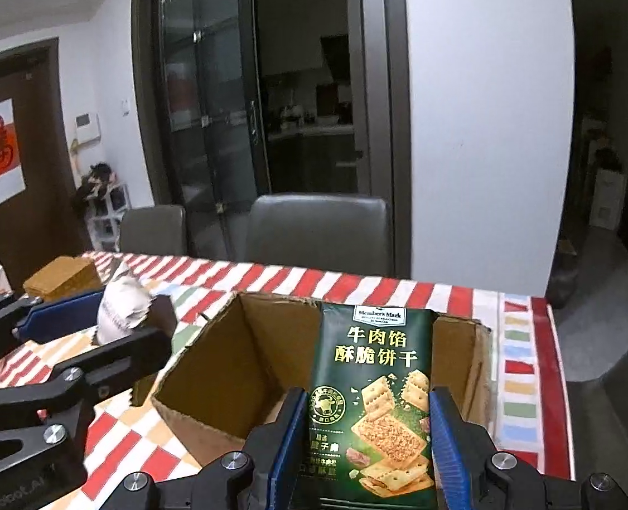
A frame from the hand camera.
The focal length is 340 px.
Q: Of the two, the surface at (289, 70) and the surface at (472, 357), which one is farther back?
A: the surface at (289, 70)
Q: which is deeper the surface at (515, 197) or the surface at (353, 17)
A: the surface at (353, 17)
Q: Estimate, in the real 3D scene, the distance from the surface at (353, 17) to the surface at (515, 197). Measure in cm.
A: 107.8 centimetres
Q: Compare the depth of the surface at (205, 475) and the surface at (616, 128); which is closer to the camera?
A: the surface at (205, 475)
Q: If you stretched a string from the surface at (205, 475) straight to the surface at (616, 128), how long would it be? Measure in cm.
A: 377.0 centimetres
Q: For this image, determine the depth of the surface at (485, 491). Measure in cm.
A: 5.8 centimetres
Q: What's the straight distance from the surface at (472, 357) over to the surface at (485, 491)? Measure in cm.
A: 22.4 centimetres
